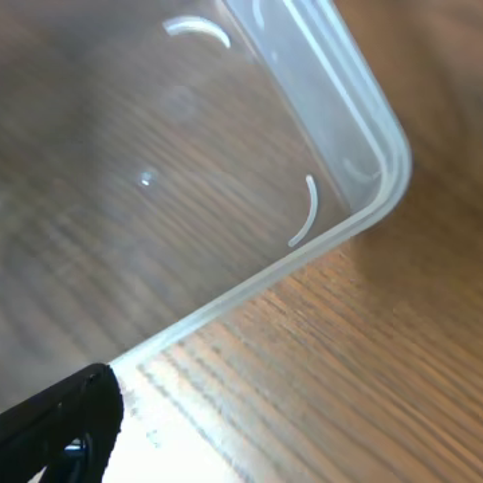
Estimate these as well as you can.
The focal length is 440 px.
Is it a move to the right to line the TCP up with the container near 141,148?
No
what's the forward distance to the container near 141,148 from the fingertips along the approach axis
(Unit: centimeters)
16.8 cm
